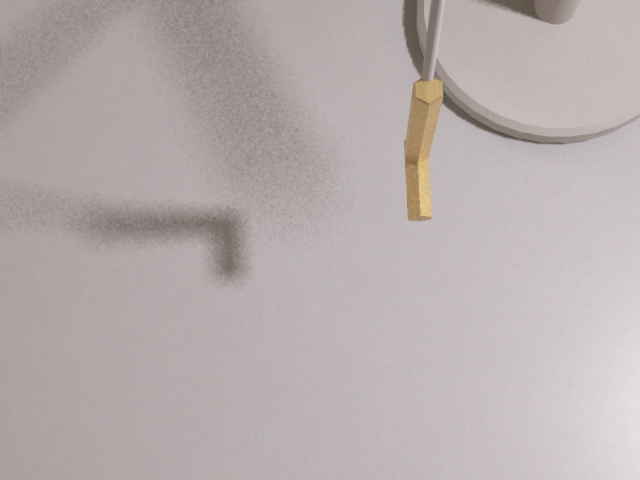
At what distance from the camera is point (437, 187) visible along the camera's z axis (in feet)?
1.424

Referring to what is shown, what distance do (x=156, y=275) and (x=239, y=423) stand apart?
8.0 centimetres

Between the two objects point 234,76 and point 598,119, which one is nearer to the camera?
point 598,119

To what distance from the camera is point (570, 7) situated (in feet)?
1.385

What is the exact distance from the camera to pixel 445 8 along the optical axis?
0.442m

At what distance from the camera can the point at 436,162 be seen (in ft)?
1.434

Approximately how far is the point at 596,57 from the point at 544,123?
0.042 m

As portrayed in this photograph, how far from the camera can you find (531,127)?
1.395ft

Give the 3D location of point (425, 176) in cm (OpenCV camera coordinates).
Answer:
(3.6, -2.2, 31.1)

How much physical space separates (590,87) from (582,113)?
1.4 centimetres

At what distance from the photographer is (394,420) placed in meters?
0.407

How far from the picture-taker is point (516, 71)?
17.00 inches

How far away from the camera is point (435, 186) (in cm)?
43.4

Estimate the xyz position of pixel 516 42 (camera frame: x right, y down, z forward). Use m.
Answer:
(0.094, -0.095, 0.436)

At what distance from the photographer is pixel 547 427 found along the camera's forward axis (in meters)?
0.403

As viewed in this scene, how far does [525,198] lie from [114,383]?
21.0cm

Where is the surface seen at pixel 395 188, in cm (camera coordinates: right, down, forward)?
(3.6, -2.5, 43.5)

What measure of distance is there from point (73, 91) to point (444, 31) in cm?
18.7

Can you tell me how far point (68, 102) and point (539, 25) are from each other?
0.235 m
